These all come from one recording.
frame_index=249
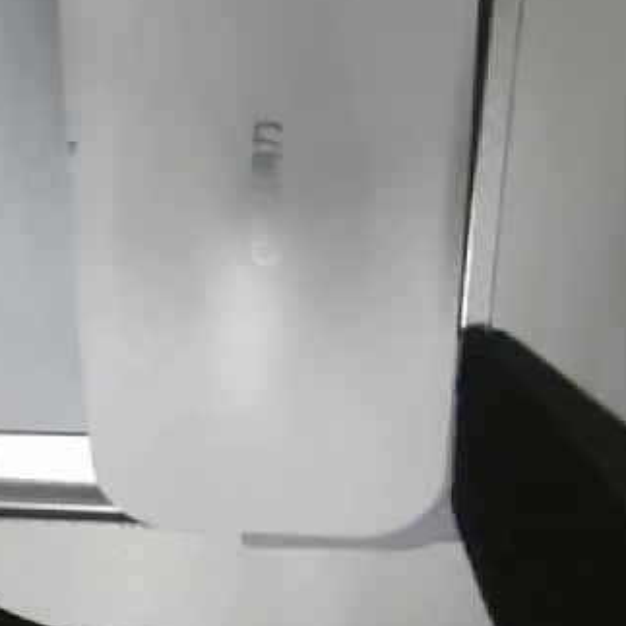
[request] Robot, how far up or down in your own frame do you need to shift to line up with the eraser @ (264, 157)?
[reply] 11 millimetres up
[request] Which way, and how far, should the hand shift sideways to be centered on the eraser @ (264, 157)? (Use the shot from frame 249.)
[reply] 12 millimetres right
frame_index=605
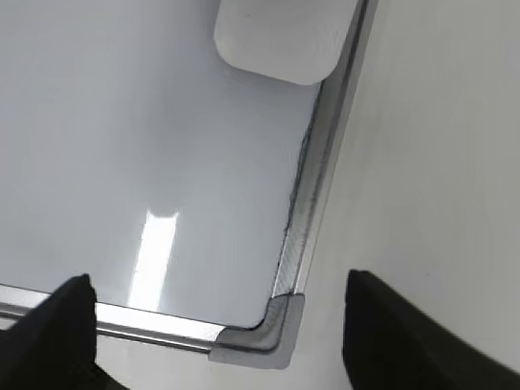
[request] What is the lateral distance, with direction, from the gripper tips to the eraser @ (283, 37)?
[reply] 35 millimetres right
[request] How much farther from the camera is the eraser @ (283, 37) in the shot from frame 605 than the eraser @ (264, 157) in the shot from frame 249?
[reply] 69 millimetres
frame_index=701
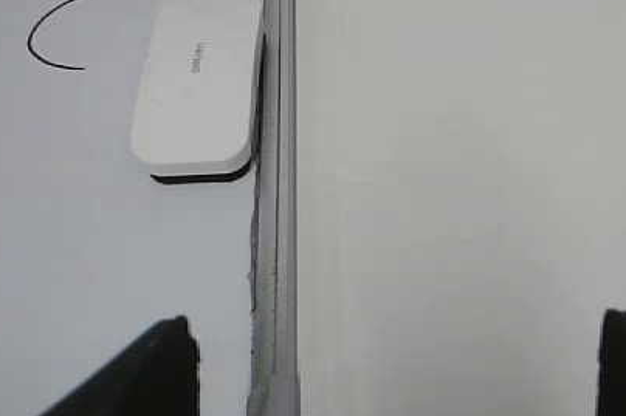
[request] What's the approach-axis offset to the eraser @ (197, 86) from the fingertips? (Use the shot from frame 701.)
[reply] 298 millimetres
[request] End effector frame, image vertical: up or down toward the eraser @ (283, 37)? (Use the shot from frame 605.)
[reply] up
